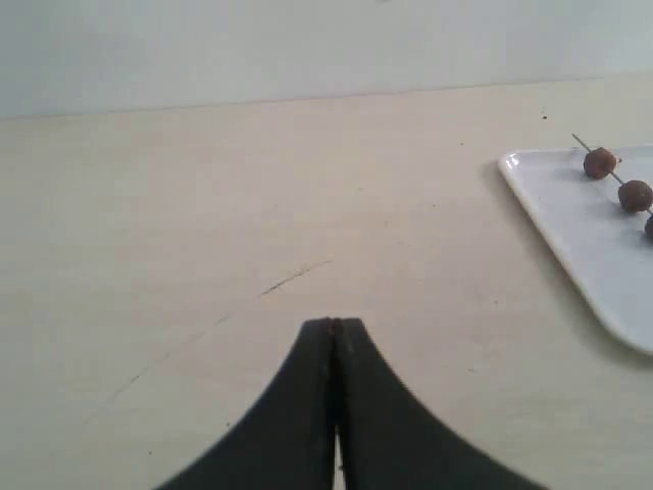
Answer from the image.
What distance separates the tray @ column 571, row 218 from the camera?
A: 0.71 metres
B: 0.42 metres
B
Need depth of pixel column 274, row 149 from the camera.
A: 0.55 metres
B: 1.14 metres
A
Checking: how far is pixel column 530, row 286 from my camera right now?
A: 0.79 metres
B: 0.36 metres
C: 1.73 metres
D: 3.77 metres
B
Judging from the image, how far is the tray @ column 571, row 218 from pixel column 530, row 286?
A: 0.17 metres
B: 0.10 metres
B
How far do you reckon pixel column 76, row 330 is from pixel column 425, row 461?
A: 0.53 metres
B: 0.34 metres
B
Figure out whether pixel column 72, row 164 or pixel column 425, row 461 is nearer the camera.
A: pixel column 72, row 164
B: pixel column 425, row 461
B
